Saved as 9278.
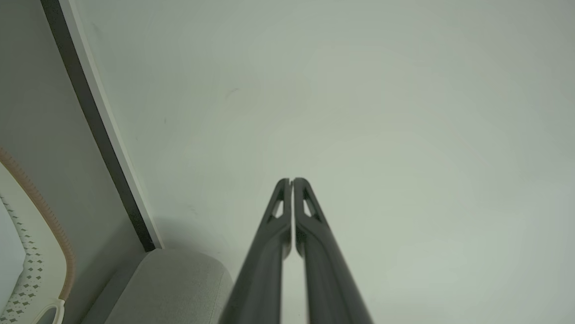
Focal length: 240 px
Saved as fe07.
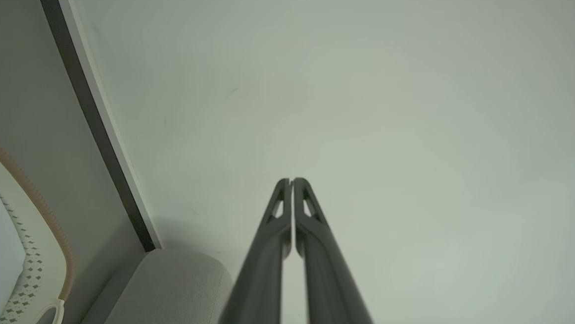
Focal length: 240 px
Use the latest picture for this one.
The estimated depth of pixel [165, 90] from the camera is 55.6 cm.
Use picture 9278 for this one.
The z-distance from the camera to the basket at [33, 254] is 36.8 cm.
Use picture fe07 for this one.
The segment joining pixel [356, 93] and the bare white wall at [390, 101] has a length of 8.4 cm.
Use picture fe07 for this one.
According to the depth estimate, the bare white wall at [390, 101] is 56.7 cm from the camera.
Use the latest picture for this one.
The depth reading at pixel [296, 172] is 66.4 cm.
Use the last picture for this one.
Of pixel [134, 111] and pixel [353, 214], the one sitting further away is pixel [353, 214].
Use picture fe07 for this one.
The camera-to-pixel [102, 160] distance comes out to 64.1 cm.
